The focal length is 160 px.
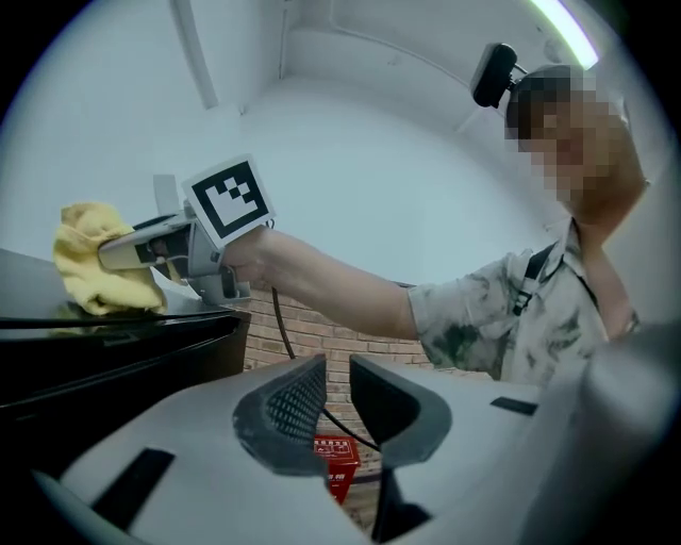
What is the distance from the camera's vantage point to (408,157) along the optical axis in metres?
0.867

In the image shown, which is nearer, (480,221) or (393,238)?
(393,238)

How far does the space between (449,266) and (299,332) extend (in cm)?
89.6

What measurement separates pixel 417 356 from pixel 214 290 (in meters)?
1.031

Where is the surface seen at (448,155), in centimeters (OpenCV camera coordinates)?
(87.2, -95.7, 97.5)

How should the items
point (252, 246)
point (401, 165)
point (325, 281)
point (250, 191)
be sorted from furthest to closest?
point (401, 165) → point (325, 281) → point (252, 246) → point (250, 191)

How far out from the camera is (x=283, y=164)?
0.694 metres

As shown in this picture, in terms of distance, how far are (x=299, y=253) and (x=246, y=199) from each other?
3.43 inches

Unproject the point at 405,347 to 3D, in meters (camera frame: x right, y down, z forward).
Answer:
(0.376, 0.423, 0.838)

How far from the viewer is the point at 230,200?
11.3 centimetres

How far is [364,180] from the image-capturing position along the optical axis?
769mm

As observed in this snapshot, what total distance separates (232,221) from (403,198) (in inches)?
35.35

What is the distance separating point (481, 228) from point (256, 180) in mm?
1399

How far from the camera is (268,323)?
72.7 centimetres

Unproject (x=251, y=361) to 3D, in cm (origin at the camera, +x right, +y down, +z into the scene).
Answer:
(-44.0, 43.3, 67.8)

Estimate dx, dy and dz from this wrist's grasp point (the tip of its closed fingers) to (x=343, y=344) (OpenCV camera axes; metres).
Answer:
(0.005, 0.306, 0.670)

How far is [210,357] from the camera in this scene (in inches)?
6.37

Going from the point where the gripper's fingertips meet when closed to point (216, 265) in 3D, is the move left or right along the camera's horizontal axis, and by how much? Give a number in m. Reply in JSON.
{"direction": "left", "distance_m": 0.127}

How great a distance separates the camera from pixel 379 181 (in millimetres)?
787

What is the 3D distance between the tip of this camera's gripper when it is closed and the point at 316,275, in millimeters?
109

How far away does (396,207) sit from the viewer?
0.787 metres

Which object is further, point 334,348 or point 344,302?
point 334,348

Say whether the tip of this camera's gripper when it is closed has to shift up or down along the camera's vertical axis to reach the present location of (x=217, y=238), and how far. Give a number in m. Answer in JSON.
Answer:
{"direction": "up", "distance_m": 0.084}

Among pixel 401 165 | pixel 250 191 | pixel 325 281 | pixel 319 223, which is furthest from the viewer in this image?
pixel 401 165

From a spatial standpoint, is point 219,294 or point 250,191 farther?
point 219,294

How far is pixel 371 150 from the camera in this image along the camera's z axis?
814mm

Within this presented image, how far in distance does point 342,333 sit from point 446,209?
97.9cm
